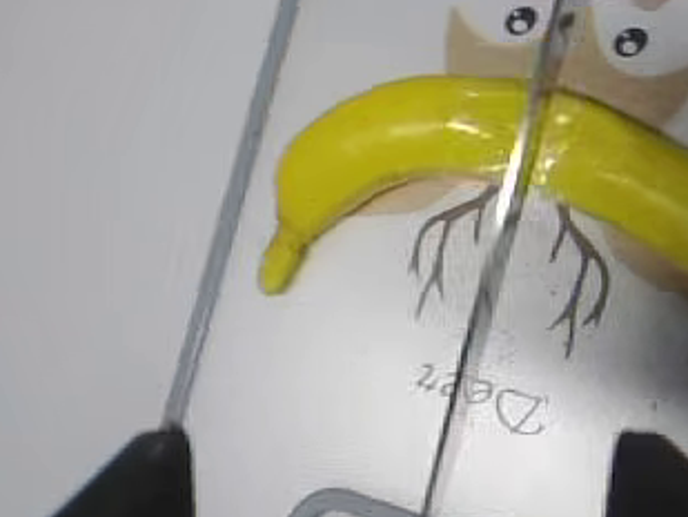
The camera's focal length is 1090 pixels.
- Between the point at <266, 498> and the banana @ <551, 177>, which is at greater depth?
- The point at <266, 498>
- How far off is the point at <70, 408> from the banana @ <551, 177>?
- 0.207 m
- Is the point at <582, 297> nearer the camera than the point at <45, 433> is?
- Yes
